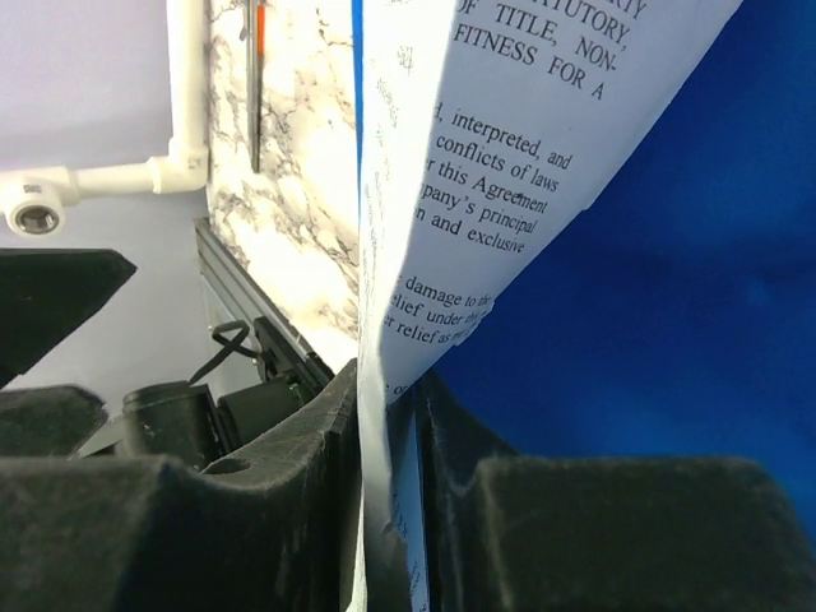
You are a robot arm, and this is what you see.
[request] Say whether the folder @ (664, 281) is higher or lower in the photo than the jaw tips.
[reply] In the photo, the folder @ (664, 281) appears higher than the jaw tips.
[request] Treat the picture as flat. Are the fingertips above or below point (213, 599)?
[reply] The fingertips appear above point (213, 599) in the picture.
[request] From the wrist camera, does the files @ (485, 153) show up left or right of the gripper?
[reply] My answer: right.
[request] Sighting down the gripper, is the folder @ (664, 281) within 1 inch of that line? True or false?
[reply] false
